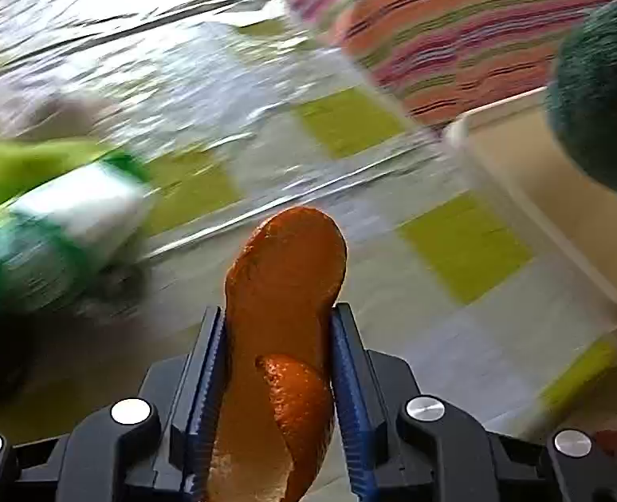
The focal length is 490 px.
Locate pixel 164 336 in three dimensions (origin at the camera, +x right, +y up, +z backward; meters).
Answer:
(-0.062, -0.038, -0.207)

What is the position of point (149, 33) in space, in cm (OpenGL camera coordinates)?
(-12.8, 17.4, -35.5)

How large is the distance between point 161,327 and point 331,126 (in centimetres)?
16.0

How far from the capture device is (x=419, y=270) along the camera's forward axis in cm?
23.5

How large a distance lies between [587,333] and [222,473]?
0.655 feet

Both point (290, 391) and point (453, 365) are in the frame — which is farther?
point (453, 365)

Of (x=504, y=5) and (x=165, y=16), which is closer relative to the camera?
(x=165, y=16)

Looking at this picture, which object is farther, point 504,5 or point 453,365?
point 504,5

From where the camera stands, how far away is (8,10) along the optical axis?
387mm

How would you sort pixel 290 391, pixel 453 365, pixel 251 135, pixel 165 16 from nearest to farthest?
pixel 290 391
pixel 453 365
pixel 251 135
pixel 165 16

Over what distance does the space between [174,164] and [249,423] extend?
200 mm

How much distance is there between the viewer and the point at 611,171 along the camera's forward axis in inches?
7.36

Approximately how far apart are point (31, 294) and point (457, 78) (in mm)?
486

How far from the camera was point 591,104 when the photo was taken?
178 millimetres

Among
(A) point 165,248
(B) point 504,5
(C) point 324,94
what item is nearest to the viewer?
(A) point 165,248

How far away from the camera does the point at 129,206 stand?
19.3 centimetres

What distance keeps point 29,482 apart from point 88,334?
15.1cm

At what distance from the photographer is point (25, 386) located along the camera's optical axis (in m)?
0.184

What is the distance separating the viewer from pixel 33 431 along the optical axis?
17.3 cm

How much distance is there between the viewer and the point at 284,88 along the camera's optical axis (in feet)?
1.032

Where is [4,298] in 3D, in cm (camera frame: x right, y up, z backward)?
(-10.4, -1.9, -14.6)

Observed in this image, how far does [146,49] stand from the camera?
1.113 feet

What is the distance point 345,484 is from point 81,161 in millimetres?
180
